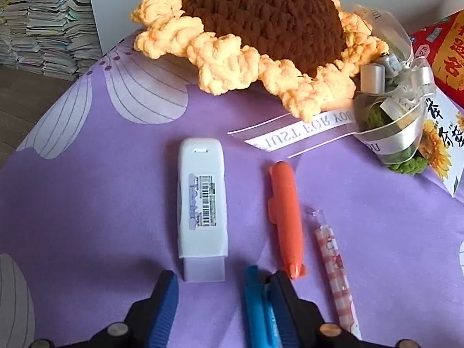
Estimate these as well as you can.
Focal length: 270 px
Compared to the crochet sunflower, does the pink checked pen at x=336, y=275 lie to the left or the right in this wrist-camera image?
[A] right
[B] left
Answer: A
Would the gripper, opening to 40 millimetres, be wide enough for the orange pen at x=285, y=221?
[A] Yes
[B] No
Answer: A
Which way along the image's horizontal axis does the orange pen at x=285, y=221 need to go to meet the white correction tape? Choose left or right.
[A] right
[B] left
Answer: B
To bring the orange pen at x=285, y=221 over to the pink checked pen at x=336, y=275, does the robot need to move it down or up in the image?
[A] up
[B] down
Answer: B
